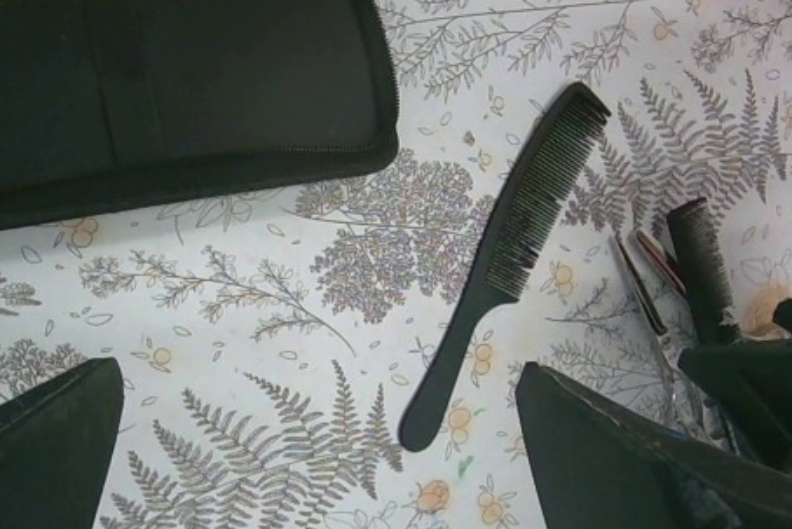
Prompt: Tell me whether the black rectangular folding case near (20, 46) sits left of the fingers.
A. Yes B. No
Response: A. Yes

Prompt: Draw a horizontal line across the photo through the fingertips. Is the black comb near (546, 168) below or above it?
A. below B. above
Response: B. above

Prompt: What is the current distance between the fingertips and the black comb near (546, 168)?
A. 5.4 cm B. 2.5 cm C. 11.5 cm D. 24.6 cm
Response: D. 24.6 cm

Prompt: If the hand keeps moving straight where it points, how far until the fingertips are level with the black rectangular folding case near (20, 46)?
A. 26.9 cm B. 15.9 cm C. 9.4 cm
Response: B. 15.9 cm

